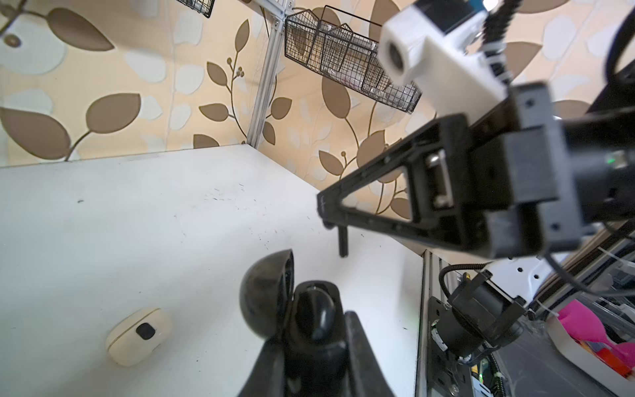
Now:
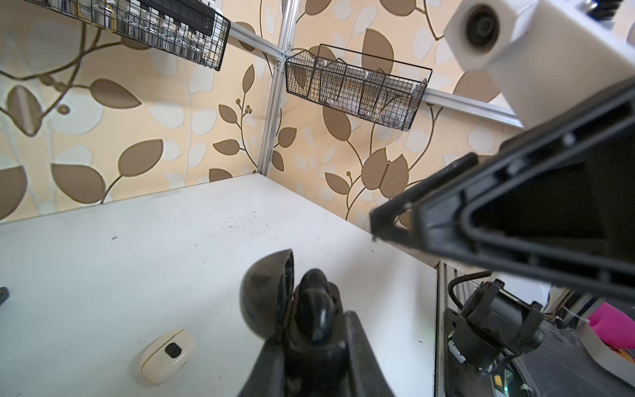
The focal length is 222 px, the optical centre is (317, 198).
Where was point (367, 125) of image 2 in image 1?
[368, 104]
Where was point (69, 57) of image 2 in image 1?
out of view
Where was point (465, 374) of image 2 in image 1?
[446, 362]
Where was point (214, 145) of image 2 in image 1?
[200, 108]
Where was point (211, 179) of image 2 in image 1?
[196, 145]
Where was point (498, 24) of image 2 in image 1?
moved
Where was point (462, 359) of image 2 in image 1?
[444, 348]
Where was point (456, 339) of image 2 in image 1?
[440, 328]
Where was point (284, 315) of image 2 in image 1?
on the gripper
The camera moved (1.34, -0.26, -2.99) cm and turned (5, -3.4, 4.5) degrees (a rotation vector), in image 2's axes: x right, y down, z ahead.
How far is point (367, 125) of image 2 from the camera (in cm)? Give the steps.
Match in image 1: (368, 104)
Lens distortion: small
With the camera's turn undone = (368, 104) rotated by (-5, 3.4, -4.5) degrees = (373, 121)
Disparity in x = 373 - 367 = 6 px, too small to triangulate
Estimated depth ≈ 71.6 cm
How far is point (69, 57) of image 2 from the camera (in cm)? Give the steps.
Match in image 1: out of view, so can't triangulate
Estimated depth ≈ 38.7 cm
